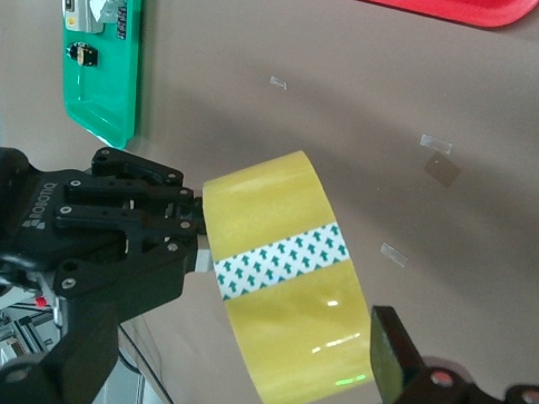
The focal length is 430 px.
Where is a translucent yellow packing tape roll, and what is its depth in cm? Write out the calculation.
Pixel: (287, 281)
Edge pixels: (248, 168), (326, 395)
Size in pixels = √((326 - 248)² + (395 - 168)²) = 240 px
Physical size ≈ 12.1 cm
Depth = focal length × physical size / size in pixels = 430 × 12.1 / 240 = 21.7 cm
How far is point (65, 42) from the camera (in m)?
0.859
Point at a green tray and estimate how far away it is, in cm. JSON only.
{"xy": [101, 91], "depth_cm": 83.0}
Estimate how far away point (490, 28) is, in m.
0.360
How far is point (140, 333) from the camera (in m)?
0.916
